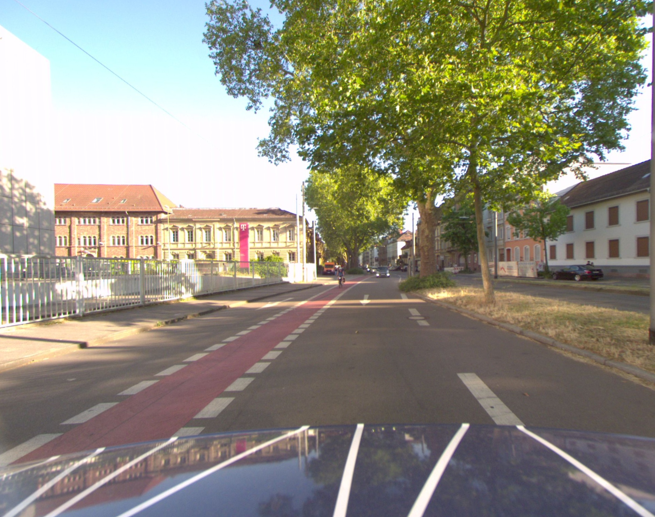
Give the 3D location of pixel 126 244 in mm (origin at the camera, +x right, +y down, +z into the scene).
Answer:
(-33665, -2286, 57213)

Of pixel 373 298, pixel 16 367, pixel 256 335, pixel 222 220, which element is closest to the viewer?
pixel 16 367

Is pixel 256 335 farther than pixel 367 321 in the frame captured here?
No

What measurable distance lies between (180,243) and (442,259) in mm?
57981

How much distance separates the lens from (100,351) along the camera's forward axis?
7.61 metres

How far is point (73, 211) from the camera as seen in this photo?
5746cm

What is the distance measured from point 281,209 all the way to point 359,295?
151 ft

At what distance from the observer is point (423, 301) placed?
518 inches

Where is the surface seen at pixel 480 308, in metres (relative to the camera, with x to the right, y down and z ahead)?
(4.83, 1.58, 9.21)

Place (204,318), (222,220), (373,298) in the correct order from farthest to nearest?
(222,220), (373,298), (204,318)

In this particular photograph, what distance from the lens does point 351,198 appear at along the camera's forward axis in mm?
21433

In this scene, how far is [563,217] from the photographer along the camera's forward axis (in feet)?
93.5

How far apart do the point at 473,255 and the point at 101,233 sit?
219ft

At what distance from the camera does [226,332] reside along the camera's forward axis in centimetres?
886

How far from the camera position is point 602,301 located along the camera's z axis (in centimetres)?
1207

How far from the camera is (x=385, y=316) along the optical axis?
9956 mm

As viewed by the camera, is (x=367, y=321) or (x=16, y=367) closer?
(x=16, y=367)

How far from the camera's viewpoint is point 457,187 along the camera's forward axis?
8755 millimetres

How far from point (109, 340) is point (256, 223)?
49477 mm

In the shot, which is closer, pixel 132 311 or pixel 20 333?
pixel 20 333

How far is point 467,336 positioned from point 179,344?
6750mm

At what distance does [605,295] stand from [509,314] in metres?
11.0

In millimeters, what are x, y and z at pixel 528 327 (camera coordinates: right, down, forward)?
(4551, 1543, 6464)
